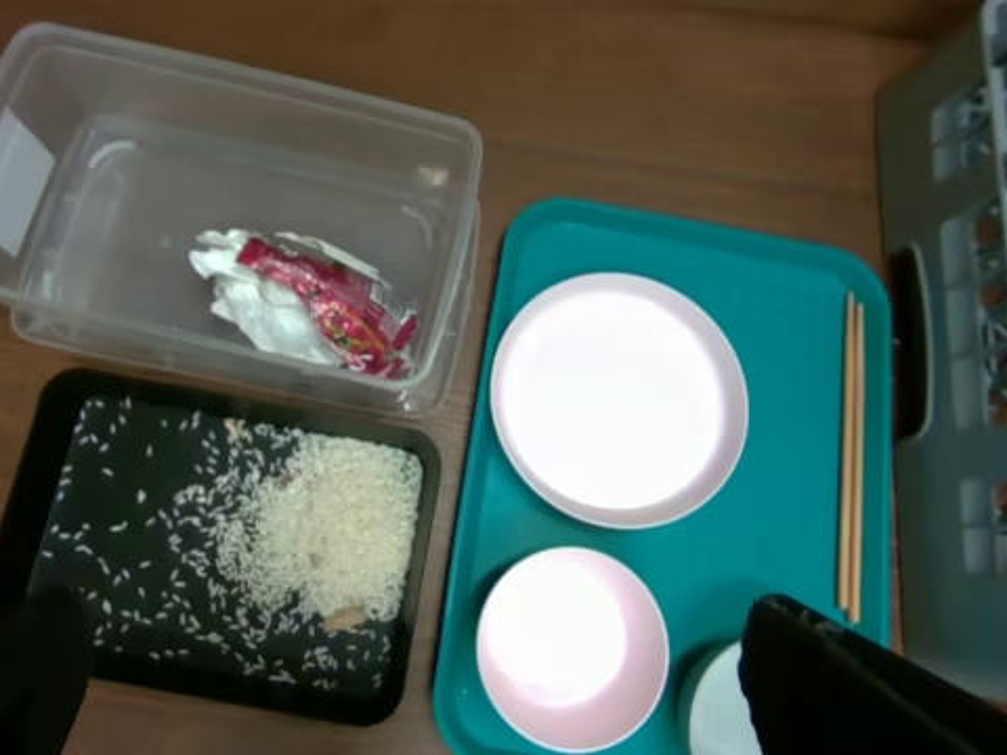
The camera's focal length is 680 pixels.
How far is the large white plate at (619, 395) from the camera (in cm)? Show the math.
Physical size ≈ 18.3 cm
Edges: (491, 400), (745, 400)
Size in the image = 745 - 491 = 254 px
Distance = focal length × physical size / size in the image = 680 × 18.3 / 254 = 49.0 cm
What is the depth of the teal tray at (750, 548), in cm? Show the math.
Physical size ≈ 30.4 cm
Edges: (467, 470), (887, 524)
Size in the image = √((887 - 467)² + (524 - 470)²) = 423 px
Distance = focal length × physical size / size in the image = 680 × 30.4 / 423 = 48.9 cm
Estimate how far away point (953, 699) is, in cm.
6.5
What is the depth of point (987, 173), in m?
0.464
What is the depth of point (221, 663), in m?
0.446
